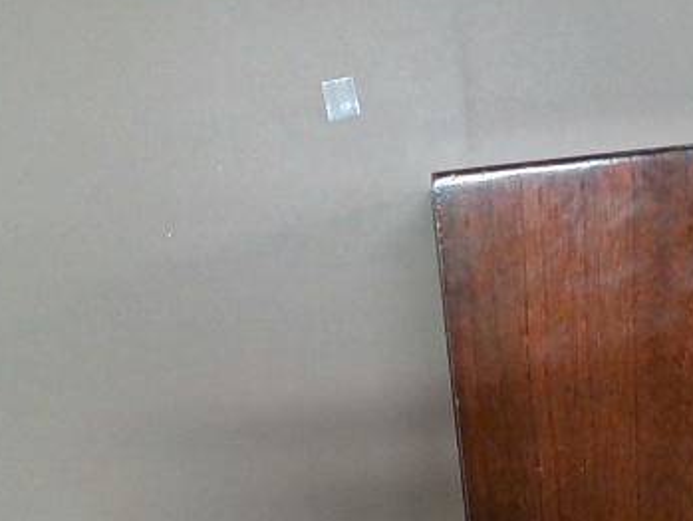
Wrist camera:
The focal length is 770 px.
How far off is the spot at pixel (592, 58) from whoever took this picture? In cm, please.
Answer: 56.3
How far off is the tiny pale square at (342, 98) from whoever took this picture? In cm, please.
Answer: 58.0
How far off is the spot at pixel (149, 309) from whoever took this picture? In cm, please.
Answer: 60.0
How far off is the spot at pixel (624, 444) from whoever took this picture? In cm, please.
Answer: 36.8
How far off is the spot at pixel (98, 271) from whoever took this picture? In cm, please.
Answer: 60.2
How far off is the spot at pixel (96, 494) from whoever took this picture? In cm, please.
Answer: 60.9
